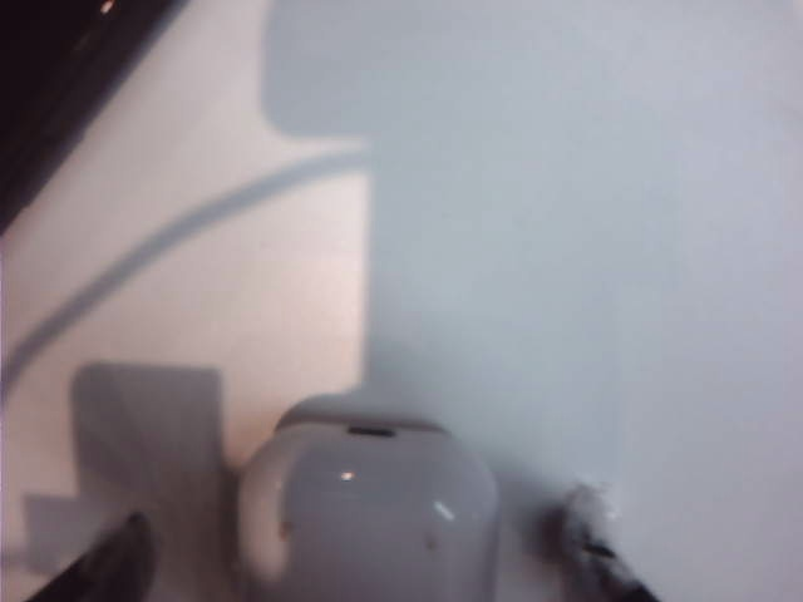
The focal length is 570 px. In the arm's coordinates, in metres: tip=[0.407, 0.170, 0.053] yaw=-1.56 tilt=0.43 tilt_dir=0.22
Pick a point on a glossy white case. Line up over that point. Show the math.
Glossy white case: at (358, 513)
Spot straight below the gripper: (355, 521)
Gap right in the picture ~ 0.002 m
Gap up in the picture ~ 0.005 m
Picture right, in the arm's axes = (cos(yaw), sin(yaw)) = (cos(-1.56), sin(-1.56)) = (0.011, -1.000)
Picture up, in the arm's axes = (-sin(yaw), cos(yaw)) = (1.000, 0.011)
Move = gap right * picture right + gap up * picture up = 0.002 * (0.011, -1.000) + 0.005 * (1.000, 0.011) = (0.005, -0.002) m
New position = tip + move = (0.407, 0.170) + (0.005, -0.002) = (0.412, 0.168) m
Distance to move = sqrt(0.005**2 + (-0.002)**2) = 0.005 m
Already lined up (within 0.02 m)? 0.005 < 0.02, so yes
